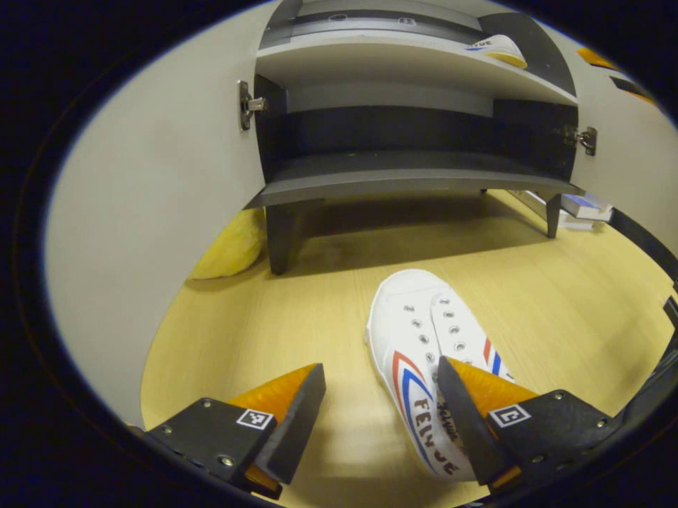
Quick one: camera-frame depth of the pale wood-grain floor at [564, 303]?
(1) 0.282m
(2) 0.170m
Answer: (2) 0.170m
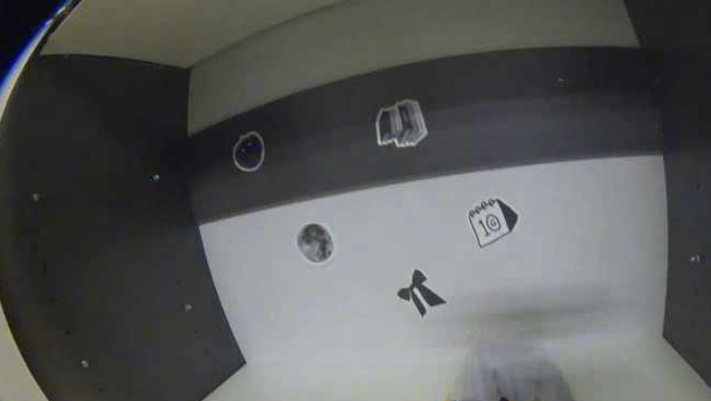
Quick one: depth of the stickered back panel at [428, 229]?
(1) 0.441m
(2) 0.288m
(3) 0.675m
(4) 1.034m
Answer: (2) 0.288m
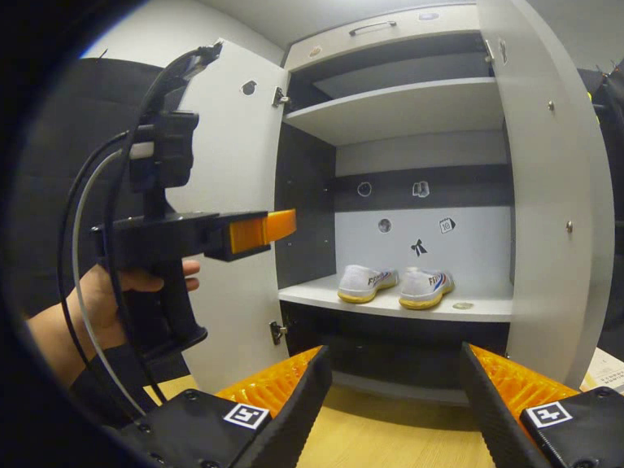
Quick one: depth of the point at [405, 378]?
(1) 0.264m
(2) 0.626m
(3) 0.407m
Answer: (3) 0.407m
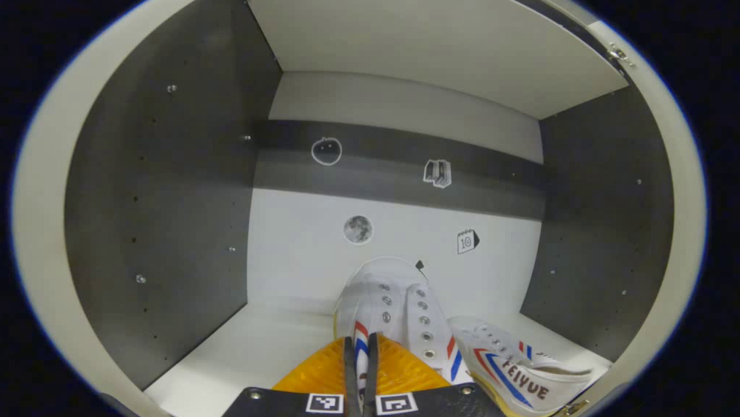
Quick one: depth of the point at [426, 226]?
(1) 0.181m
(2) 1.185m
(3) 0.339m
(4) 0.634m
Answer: (3) 0.339m
